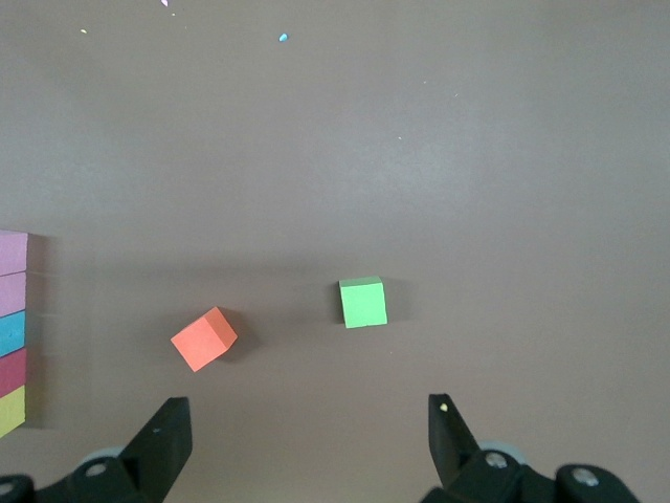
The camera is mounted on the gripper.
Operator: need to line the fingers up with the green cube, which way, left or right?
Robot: The green cube? right.
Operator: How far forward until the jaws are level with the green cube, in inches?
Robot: 15.5 in or so.
